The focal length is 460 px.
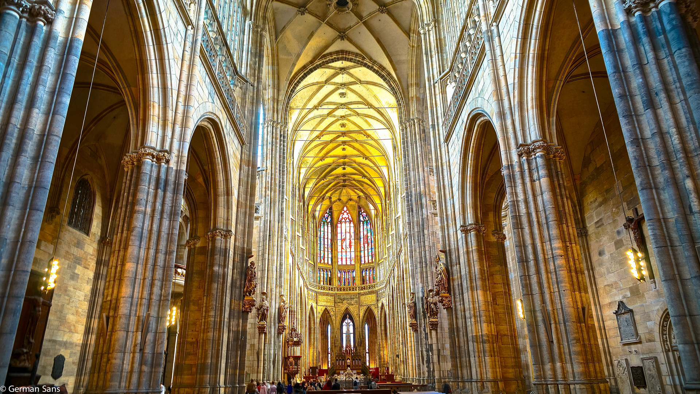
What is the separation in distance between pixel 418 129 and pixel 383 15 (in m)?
6.60

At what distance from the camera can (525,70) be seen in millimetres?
10148

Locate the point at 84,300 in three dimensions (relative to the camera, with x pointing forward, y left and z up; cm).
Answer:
(1530, 893, -346)

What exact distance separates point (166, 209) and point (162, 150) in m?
1.26

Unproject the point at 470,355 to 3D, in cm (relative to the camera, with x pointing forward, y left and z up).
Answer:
(1381, -366, -482)

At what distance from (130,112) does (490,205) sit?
11463 mm

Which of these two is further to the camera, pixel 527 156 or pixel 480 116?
pixel 480 116

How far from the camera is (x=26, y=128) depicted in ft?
18.3

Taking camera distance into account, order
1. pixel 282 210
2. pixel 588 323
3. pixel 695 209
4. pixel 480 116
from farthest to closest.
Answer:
pixel 282 210 → pixel 480 116 → pixel 588 323 → pixel 695 209

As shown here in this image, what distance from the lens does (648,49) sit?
5.93 m

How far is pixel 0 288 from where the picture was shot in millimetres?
5078

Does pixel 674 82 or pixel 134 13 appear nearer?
pixel 674 82

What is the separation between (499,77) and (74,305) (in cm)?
1458

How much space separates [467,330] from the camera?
555 inches

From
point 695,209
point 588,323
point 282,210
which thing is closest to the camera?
point 695,209

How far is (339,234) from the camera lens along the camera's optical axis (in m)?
51.8

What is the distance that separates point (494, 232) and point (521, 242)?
6.04 m

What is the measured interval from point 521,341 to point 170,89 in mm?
15471

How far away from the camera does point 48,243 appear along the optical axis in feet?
44.5

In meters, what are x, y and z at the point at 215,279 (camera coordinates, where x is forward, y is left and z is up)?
(13.73, 4.05, -2.48)

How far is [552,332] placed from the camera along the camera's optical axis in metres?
8.53

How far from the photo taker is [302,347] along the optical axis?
3953cm

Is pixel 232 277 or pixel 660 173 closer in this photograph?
pixel 660 173
